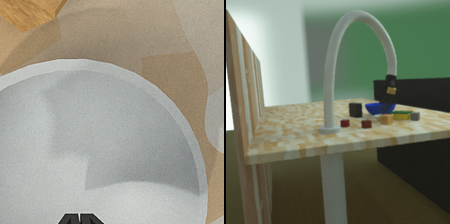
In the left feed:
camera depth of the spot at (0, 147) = 11.9 centimeters
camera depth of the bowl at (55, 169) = 12.8 centimeters
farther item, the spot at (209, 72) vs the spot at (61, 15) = the spot at (209, 72)
